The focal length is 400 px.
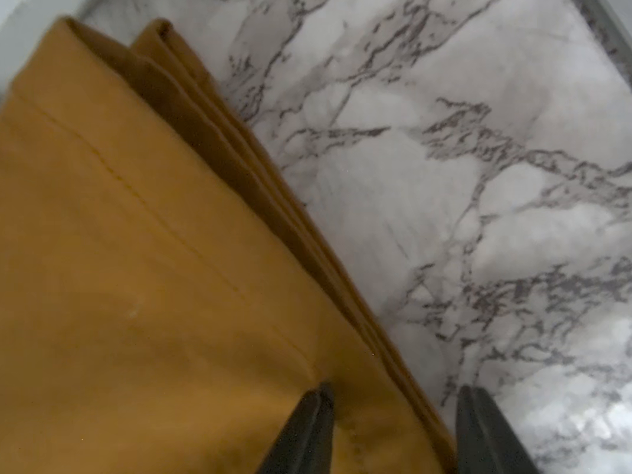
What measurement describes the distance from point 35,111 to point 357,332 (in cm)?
9.6

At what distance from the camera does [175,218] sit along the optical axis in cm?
10.8

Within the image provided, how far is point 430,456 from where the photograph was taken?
0.104 m

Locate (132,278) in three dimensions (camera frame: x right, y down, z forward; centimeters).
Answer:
(-4.8, 1.0, 11.9)

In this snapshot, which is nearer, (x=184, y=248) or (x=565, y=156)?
(x=565, y=156)

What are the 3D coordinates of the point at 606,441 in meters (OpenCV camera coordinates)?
(0.076, 0.050, 0.098)

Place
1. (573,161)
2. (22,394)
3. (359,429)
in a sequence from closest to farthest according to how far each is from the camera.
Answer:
(573,161), (359,429), (22,394)

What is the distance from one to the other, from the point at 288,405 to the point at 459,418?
0.045 metres

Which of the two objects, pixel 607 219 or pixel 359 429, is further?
pixel 359 429

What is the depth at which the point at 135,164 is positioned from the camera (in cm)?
10.6

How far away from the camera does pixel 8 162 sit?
11.6cm

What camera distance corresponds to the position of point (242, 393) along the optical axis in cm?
11.8

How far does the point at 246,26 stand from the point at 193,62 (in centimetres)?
1.7

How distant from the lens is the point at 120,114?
0.340ft

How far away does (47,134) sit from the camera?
0.111 metres

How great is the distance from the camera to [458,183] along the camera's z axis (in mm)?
96

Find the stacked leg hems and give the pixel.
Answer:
[171,66]
